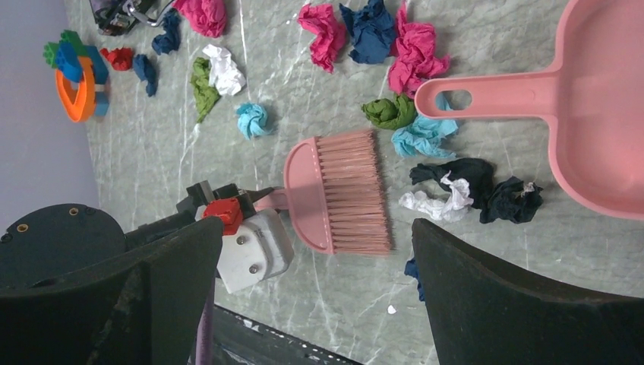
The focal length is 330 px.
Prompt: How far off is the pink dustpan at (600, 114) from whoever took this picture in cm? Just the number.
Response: 20.4

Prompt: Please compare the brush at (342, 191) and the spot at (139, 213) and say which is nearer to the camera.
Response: brush at (342, 191)

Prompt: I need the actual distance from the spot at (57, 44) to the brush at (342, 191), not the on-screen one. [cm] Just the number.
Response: 60.6

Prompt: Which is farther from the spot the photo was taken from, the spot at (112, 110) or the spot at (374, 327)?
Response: spot at (112, 110)

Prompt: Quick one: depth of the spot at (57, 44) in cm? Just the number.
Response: 57.5

